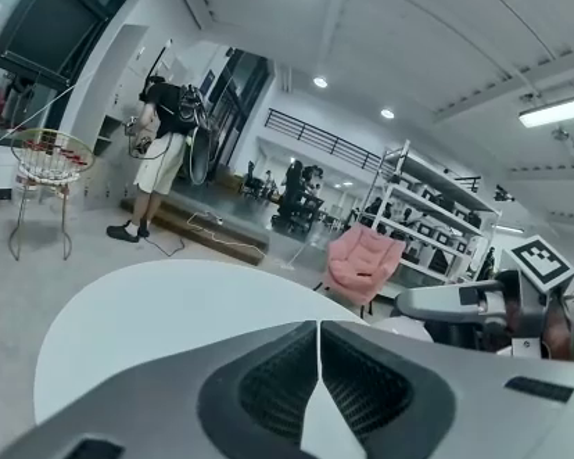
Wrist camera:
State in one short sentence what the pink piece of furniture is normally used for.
It is a chair, normally used for sitting on.

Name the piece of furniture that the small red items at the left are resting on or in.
A wire-frame stand with a round top

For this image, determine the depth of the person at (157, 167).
1.57 m

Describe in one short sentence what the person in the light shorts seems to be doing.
They seem to be standing by the wall, wearing a backpack-like rig and handling some equipment with cables.

